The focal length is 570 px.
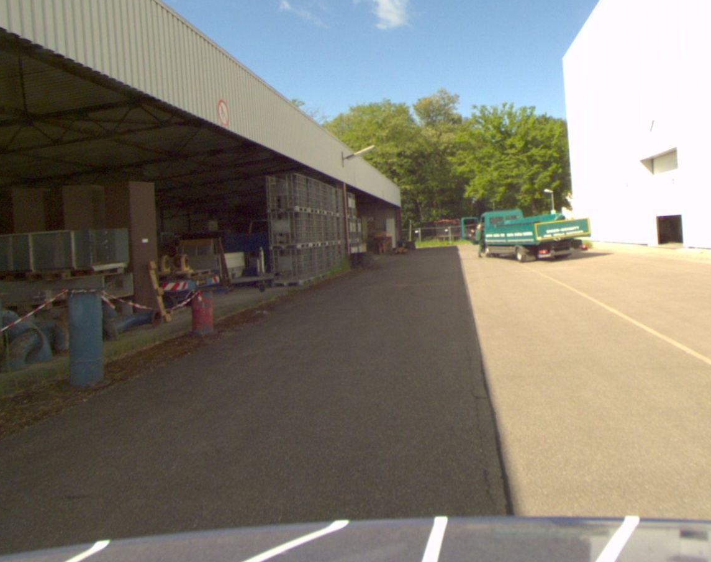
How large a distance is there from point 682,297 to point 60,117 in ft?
50.1

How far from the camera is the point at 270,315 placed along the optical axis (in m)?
12.7

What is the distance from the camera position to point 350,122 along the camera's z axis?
67.5 m

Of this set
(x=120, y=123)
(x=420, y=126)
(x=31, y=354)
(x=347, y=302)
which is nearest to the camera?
(x=31, y=354)

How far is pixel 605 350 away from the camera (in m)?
7.34

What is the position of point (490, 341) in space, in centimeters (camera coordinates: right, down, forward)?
(210, 91, 840)

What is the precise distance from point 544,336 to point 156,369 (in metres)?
5.55

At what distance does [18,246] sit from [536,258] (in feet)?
65.5

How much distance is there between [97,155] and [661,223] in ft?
88.2

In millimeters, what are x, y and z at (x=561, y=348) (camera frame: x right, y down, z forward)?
(2900, 942, 7579)

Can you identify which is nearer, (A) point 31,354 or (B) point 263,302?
(A) point 31,354

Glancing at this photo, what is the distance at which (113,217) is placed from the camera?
36.9ft

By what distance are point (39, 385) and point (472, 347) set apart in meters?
5.29

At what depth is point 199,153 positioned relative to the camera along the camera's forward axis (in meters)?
22.9

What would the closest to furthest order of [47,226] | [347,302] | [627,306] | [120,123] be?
[627,306]
[47,226]
[347,302]
[120,123]

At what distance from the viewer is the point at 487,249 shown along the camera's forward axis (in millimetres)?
30615

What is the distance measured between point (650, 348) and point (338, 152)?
60.1ft

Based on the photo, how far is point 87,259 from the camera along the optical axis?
31.9 feet

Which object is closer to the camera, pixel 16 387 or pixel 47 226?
pixel 16 387

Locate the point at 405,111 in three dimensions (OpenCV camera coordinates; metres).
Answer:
(5.80, -18.33, 59.71)

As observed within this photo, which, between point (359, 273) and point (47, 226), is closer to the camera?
point (47, 226)

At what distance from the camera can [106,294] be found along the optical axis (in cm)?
1046

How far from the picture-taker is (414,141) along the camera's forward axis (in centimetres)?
6015
